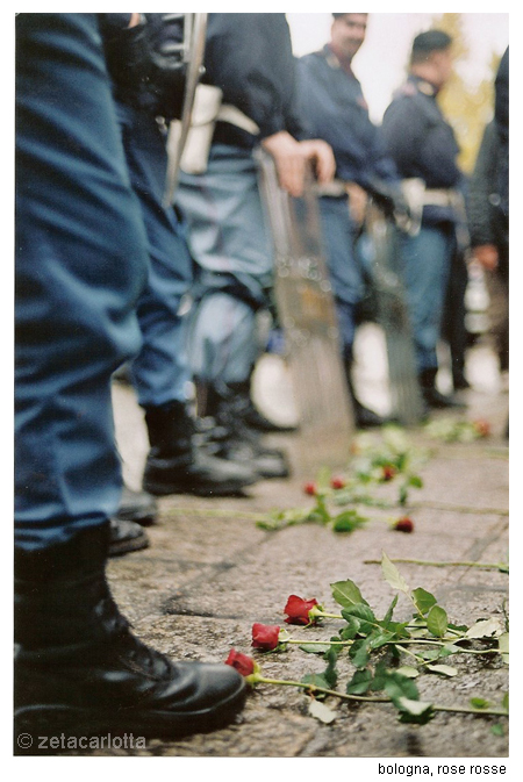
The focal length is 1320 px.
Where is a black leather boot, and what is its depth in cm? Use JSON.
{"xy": [100, 658], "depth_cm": 161.8}
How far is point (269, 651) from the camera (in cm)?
176.6
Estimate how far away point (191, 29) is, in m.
2.045
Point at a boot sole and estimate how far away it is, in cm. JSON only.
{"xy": [114, 723], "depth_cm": 162.0}
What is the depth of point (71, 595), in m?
1.613
